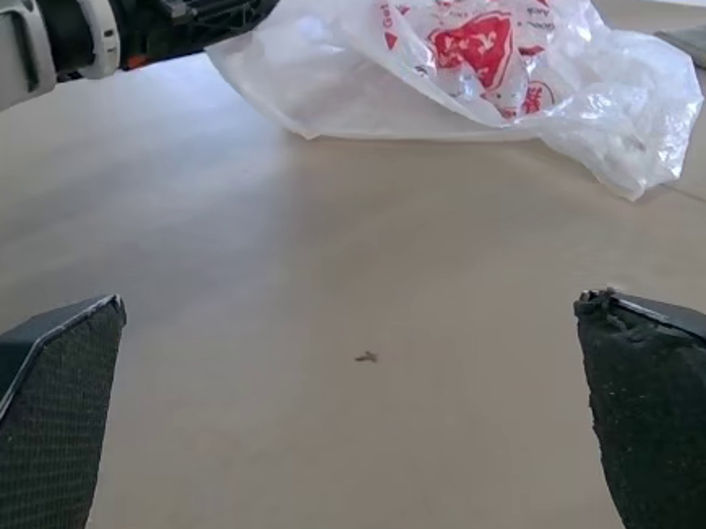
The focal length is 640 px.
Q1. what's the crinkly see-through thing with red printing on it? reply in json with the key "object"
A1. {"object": "plastic bag"}

Q2. As seen in the photo, which lies farther from the camera: point column 627, row 438 or the bag at column 492, row 55? Reply in plain English.
A2. Checking point column 627, row 438 against the bag at column 492, row 55, the farther from the camera turns out to be the bag at column 492, row 55.

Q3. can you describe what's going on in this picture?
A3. a pair of dark gripper fingers reaches in from the left and right edges over a plain beige surface with a small dark mark near the middle. a crumpled, see-through plastic bag with red printing lies at the top. part of a black and white mechanical device, probably another robot arm, shows in the top left corner.

Q4. Give the depth of point column 606, row 158 relative to the camera. Reply in plain English.
A4. From where the picture was taken, point column 606, row 158 is about 0.341 metres away.

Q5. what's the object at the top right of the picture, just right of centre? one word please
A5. bag

Q6. From the camera, how far is point column 422, row 107? Reply in plain English.
A6. Point column 422, row 107 has a depth from the camera of 0.409 metres.

